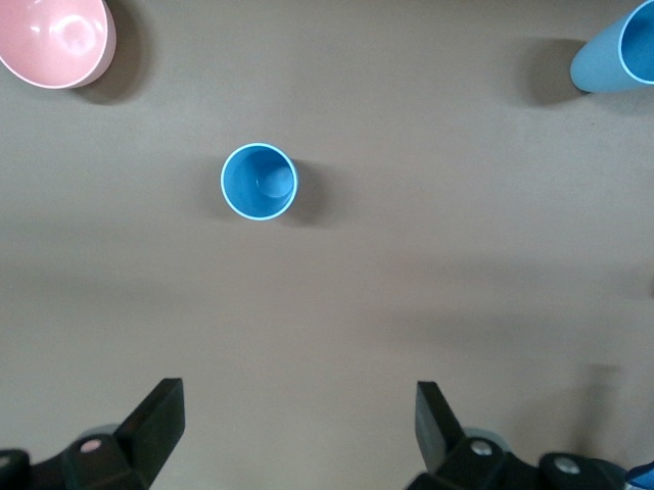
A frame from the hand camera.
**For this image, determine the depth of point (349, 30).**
About 47.1 cm

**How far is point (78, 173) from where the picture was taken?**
About 51.5 cm

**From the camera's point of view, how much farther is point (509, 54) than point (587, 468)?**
About 37.8 cm

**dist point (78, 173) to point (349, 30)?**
About 39.3 cm

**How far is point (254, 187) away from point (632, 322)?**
About 53.8 cm

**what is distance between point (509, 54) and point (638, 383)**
About 48.4 cm

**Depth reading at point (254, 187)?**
About 49.8 cm

